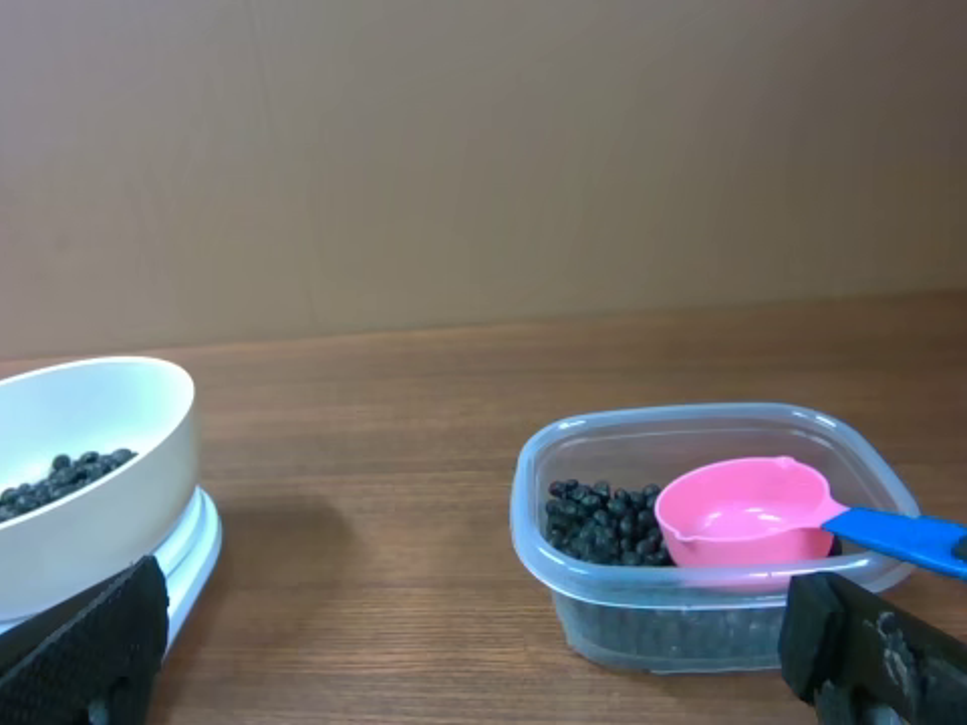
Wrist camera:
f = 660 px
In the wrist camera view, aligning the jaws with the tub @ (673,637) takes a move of 7.5 cm right and 13.7 cm down.
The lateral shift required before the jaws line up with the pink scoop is 11.8 cm right.
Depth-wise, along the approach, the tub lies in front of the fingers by 11.9 cm.
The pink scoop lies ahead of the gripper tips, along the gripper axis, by 16.9 cm.
